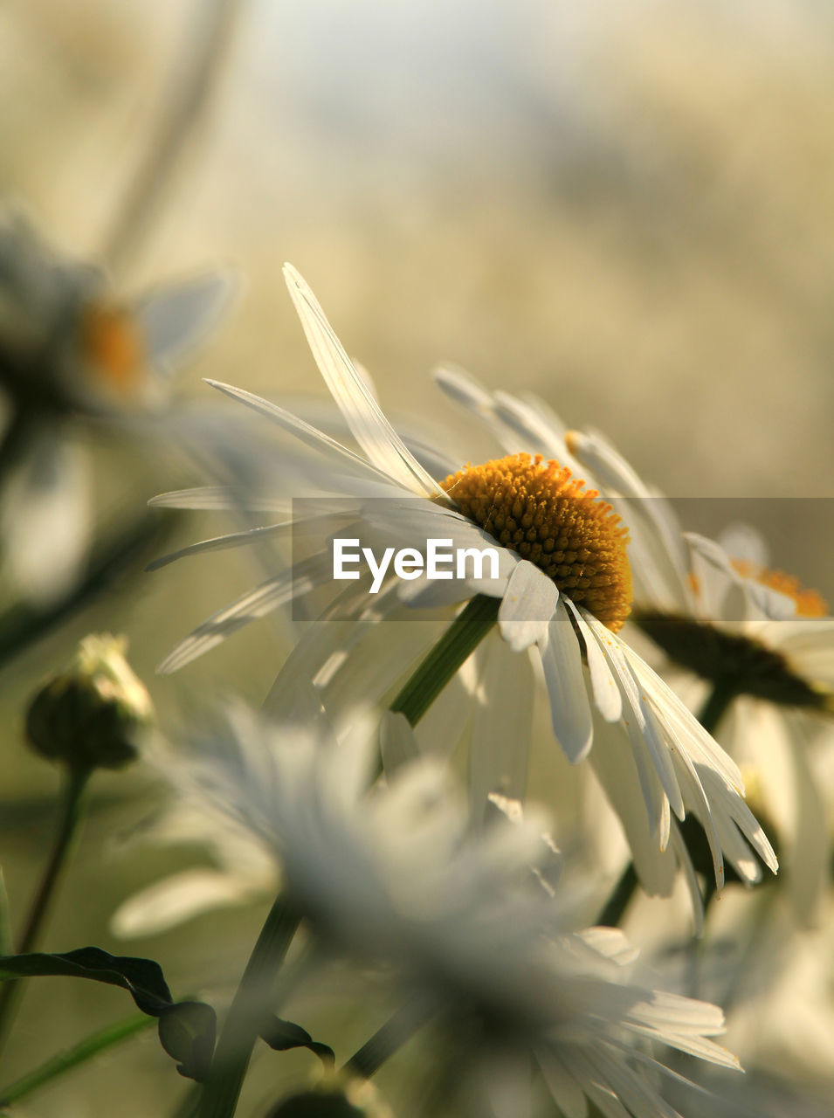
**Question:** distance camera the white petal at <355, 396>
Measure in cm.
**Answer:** Maybe 11.0 centimeters.

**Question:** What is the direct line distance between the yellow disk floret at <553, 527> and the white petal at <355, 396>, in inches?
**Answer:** ~0.7 inches

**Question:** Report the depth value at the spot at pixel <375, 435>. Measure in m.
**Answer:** Around 0.110 meters.

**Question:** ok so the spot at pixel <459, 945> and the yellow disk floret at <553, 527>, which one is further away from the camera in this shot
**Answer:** The yellow disk floret at <553, 527>.

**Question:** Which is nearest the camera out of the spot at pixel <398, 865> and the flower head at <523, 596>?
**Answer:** The spot at pixel <398, 865> is closest.

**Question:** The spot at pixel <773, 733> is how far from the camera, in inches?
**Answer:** I'd estimate 6.0 inches.

